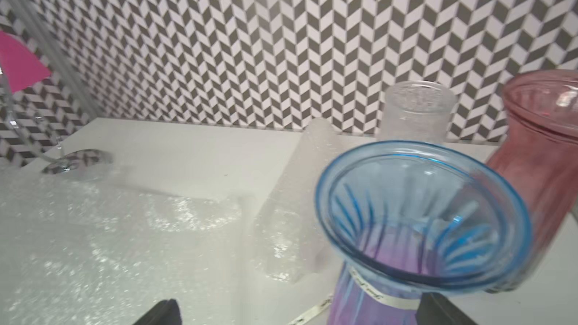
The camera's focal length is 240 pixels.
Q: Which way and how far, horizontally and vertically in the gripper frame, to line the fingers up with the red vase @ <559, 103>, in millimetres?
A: right by 246, up by 40
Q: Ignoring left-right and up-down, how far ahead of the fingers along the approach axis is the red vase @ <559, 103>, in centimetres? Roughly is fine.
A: 16
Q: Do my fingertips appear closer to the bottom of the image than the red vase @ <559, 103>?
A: yes
